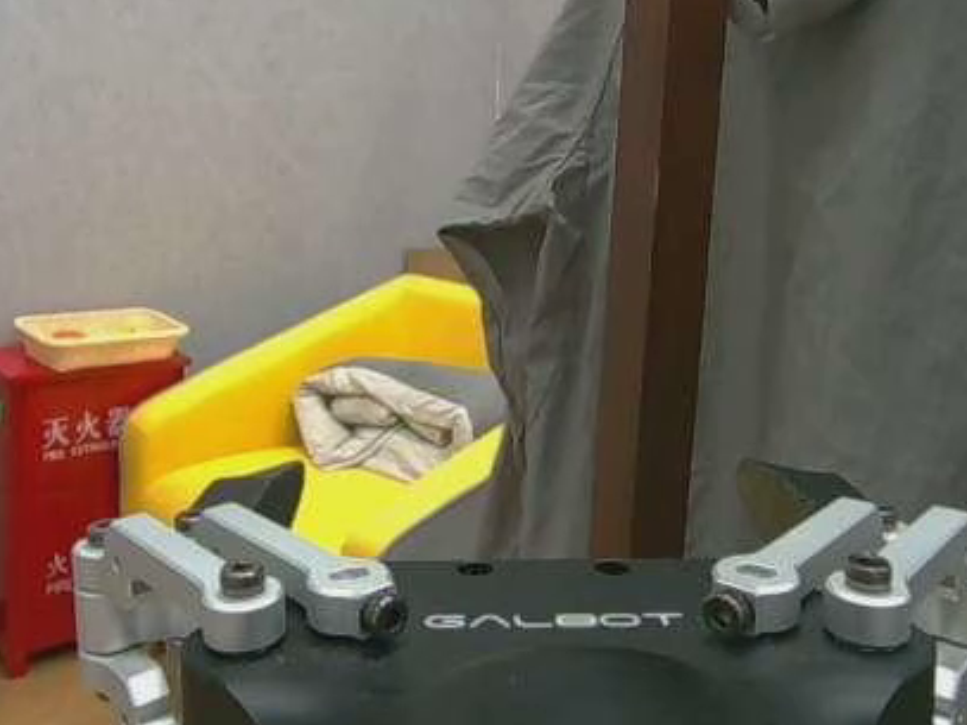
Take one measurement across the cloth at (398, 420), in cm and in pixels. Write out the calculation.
Physical span ≈ 23.4 cm
Endpoints: (393, 476), (404, 362)
Span in pixels = √((404 − 393)² + (476 − 362)²) = 115 px
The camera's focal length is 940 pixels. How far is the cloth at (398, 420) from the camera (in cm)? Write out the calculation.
Depth = focal length × physical span ÷ span in pixels = 940 × 23.4 ÷ 115 = 191.3 cm
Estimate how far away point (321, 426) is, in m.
1.847
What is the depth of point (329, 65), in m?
2.262
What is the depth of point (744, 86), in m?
0.496
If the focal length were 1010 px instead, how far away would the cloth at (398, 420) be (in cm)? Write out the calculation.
Depth = focal length × physical span ÷ span in pixels = 1010 × 23.4 ÷ 115 = 205.5 cm
